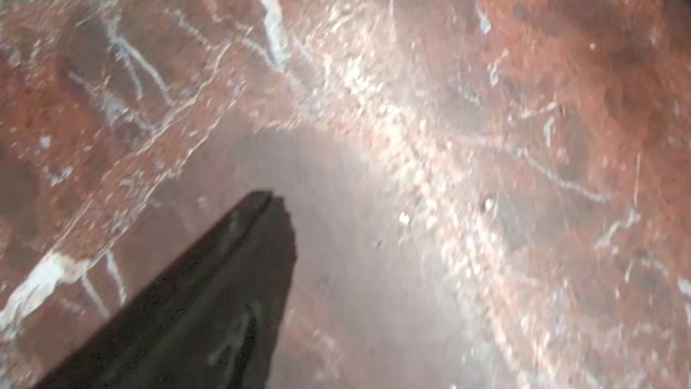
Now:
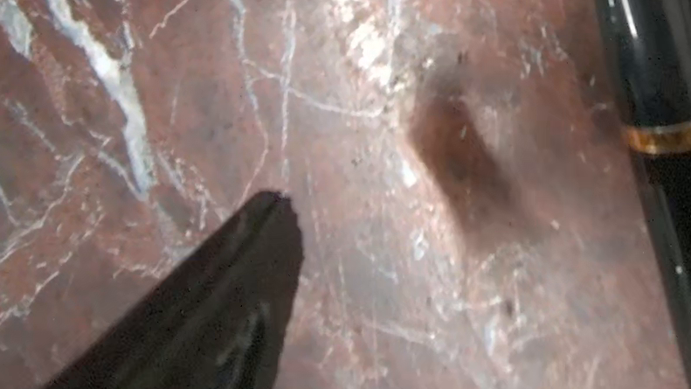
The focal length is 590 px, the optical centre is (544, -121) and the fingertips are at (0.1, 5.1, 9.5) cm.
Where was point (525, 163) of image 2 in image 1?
[569, 5]
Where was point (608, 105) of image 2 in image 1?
out of view
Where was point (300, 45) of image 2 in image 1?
out of view
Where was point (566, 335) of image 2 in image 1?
[601, 123]
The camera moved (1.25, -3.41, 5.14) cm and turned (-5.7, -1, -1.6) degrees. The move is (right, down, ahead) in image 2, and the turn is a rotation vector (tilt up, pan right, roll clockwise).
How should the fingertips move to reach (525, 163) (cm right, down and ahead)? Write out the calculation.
Match in image 1: (569, 5)
Lens distortion: small
With the camera's turn undone = (569, 5) rotated by (5.7, 1, 1.6) degrees = (576, -54)
Shift in y = -54 - 163 = -217 px
Pixels from centre = -54 - (-121) = 67 px
Depth = (focal length * move down - pixels from centre * move ahead) / shift = (590 * (-3.41) - 67 * 5.14) / (-217) = (-2011.9 - 344.38) / (-217) = -2356.28 / (-217) = 10.9 cm
Right of the camera: about -0.4 cm
Down from the camera: about 4.8 cm
Offset = (right, down, depth) - fingertips = (-0.4, 4.8, 10.9) - (0.1, 5.1, 9.5) = (-0.5, -0.3, 1.4) cm
Would closing now pinch that exact spot? maybe
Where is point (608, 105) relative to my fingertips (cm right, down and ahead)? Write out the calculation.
Match in image 1: out of view, so can't triangulate
Depth: about 10.8 cm
Right of the camera: about 1.2 cm
Down from the camera: about 3.8 cm
Offset = (right, down, depth) - fingertips = (1.2, 3.8, 10.8) - (0.1, 5.1, 9.5) = (1.1, -1.3, 1.3) cm
Would closing now pinch that exact spot? no
